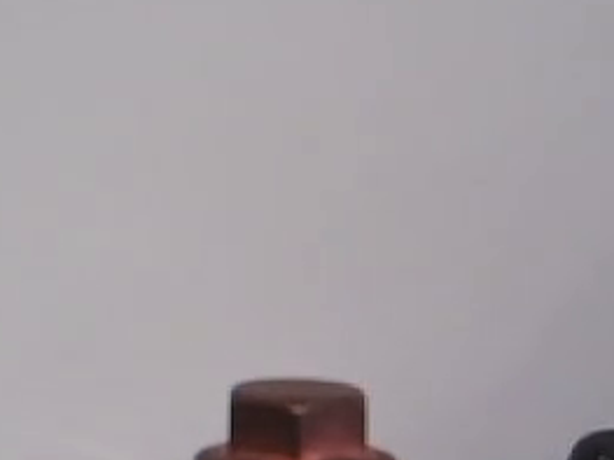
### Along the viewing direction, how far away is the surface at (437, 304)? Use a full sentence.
The camera is separated from the surface at (437, 304) by 0.680 metres.

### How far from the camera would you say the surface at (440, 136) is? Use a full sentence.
The z-distance from the camera to the surface at (440, 136) is 0.653 metres.

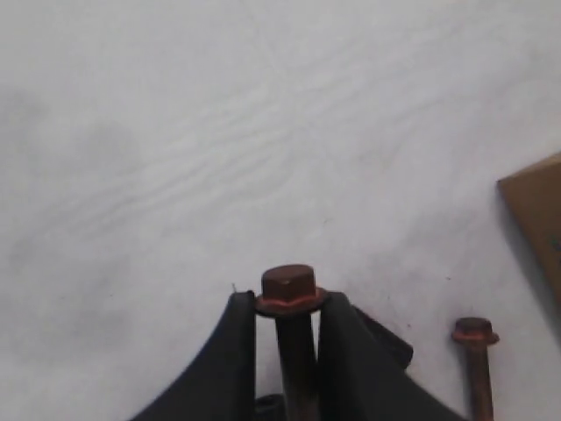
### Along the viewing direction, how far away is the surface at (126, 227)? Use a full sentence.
The camera is separated from the surface at (126, 227) by 0.199 metres.

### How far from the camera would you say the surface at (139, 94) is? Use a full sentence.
The z-distance from the camera to the surface at (139, 94) is 0.202 metres.

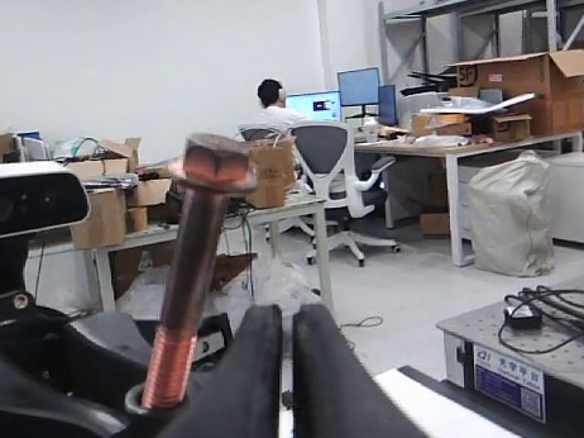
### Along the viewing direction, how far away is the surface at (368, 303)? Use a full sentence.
The camera is separated from the surface at (368, 303) by 3.184 metres.

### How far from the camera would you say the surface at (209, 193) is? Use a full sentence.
The z-distance from the camera to the surface at (209, 193) is 0.136 metres.

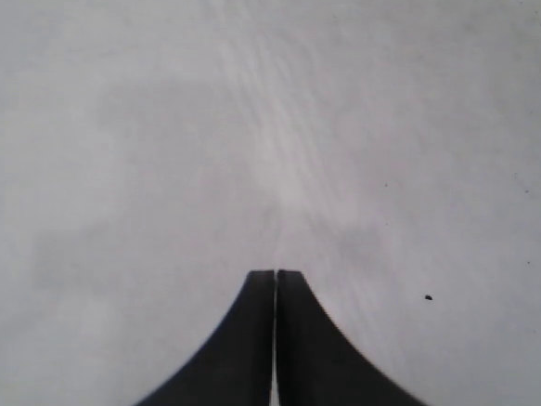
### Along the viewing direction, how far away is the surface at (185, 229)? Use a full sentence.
The camera is separated from the surface at (185, 229) by 0.246 metres.

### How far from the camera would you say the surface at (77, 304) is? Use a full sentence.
The z-distance from the camera to the surface at (77, 304) is 0.229 metres.

